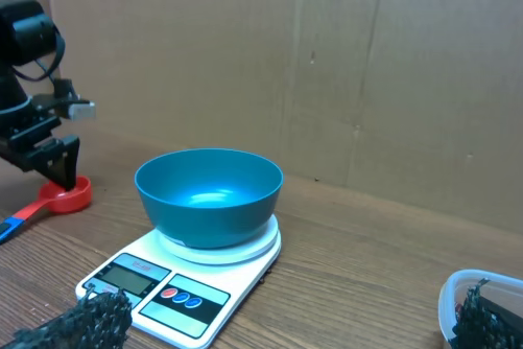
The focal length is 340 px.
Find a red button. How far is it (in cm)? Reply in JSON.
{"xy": [168, 293], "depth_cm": 33.0}
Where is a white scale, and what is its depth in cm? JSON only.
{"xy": [187, 285], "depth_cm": 34.0}
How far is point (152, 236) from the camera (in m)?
0.40
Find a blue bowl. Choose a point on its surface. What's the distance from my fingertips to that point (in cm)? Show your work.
Where the fingertips would meet: pixel (295, 311), depth ≈ 9.5 cm
Blue bowl: pixel (208, 188), depth ≈ 46.0 cm
Ahead = object depth - fingertip depth = 46.0 - 9.5 = 36.5 cm
Right of the fingertips ≈ -11.9 cm
Down from the fingertips ≈ -3.2 cm
Straight-line distance = √(ahead² + right² + down²) = √(36.5² + (-11.9)² + (-3.2)²) = 38.5 cm
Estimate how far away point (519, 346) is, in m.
0.07
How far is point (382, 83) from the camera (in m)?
0.57
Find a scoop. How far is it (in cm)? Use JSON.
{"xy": [64, 203], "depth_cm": 46.3}
